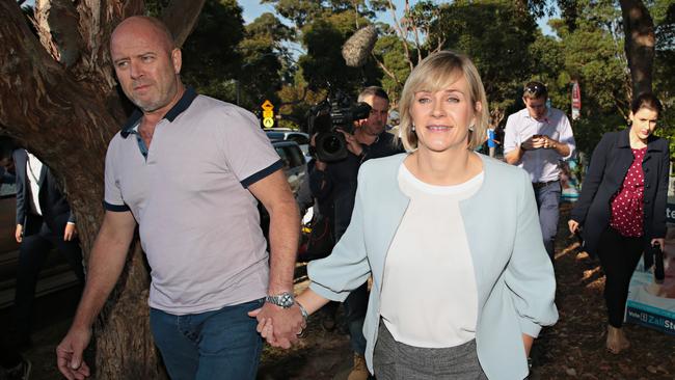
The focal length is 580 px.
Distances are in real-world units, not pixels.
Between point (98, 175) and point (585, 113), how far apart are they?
150ft

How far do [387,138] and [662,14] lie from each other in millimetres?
34380

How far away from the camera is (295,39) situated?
219 ft

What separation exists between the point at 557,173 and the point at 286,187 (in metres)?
4.05

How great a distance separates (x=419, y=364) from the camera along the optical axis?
6.64ft

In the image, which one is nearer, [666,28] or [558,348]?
[558,348]

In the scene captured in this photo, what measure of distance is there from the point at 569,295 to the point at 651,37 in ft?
19.5

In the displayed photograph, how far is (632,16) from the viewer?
9.91 meters

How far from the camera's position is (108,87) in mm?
3609

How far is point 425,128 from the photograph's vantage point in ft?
6.74

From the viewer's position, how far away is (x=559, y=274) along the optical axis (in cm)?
714

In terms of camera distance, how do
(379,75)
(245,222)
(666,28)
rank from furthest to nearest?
(379,75) > (666,28) > (245,222)

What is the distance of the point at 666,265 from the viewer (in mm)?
5012

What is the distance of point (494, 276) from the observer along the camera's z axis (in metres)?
1.97

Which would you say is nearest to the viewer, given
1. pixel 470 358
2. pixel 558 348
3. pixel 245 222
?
pixel 470 358

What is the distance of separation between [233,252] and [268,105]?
23.1 meters

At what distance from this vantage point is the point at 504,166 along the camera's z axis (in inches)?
80.3

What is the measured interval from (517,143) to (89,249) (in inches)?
165

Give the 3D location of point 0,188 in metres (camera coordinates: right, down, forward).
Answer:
(-3.54, -0.02, 6.11)

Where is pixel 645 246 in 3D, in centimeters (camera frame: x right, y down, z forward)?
(237, 44, 447)

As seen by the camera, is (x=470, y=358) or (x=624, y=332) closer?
(x=470, y=358)

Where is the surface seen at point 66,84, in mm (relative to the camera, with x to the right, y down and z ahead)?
(-1453, -566, 3119)

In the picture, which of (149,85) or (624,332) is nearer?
(149,85)
